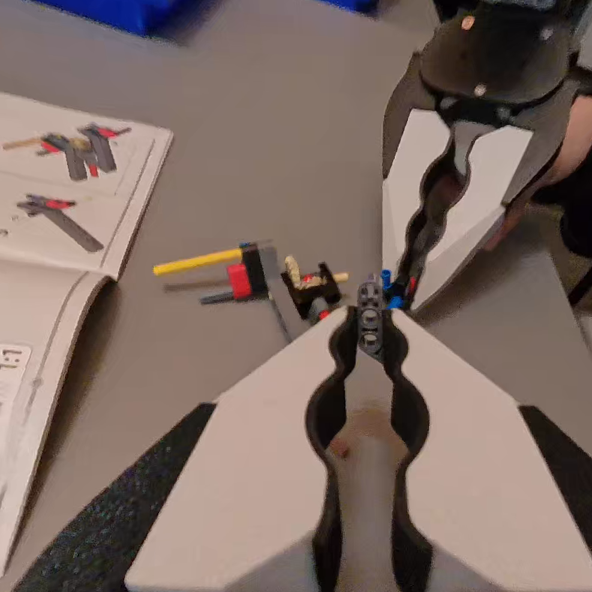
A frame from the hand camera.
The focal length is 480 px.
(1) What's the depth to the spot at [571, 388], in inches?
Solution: About 9.4 in.
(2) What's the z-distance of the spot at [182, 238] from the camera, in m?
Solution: About 0.269 m.
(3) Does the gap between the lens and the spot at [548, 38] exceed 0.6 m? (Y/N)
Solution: N.
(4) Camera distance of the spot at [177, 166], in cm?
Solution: About 31.5 cm.
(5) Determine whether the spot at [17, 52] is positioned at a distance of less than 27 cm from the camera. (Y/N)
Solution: N.
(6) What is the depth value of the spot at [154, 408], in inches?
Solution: About 7.6 in.
